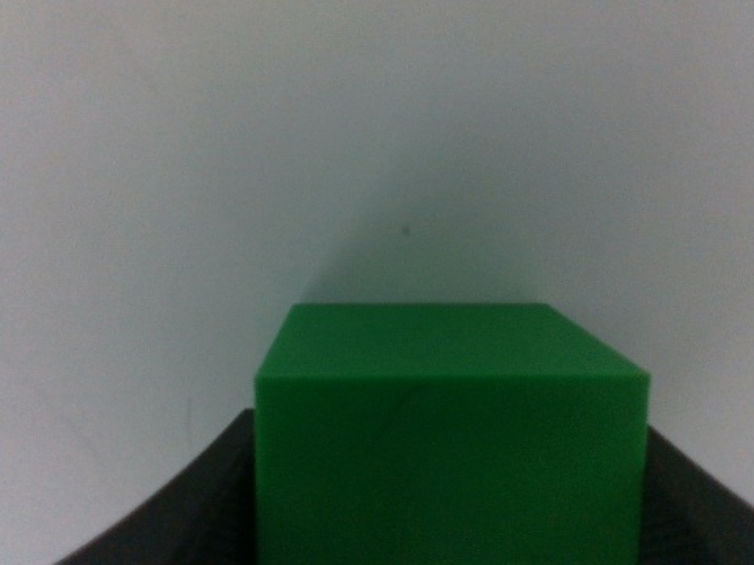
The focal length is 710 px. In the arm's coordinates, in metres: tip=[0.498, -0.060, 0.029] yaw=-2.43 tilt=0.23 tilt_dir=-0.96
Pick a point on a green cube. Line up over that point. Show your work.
Green cube: pixel (451, 432)
Where the gripper would land: (434, 470)
Error right in the image ≈ 0.000 m
Error up in the image ≈ 0.014 m
Image right, in the arm's axes = (cos(yaw), sin(yaw)) = (cos(-2.43), sin(-2.43)) = (-0.757, -0.653)
Image up, in the arm's axes = (-sin(yaw), cos(yaw)) = (0.653, -0.757)
Move = error right · image right + error up · image up = 0.000 · (-0.757, -0.653) + 0.014 · (0.653, -0.757) = (0.009, -0.011) m
Goal = tip + move = (0.498, -0.060) + (0.009, -0.011) = (0.507, -0.071) m
Distance to move = √(0.009² + (-0.011)²) = 0.014 m
Lined up already (within 0.02 m)? 0.014 < 0.02, so yes
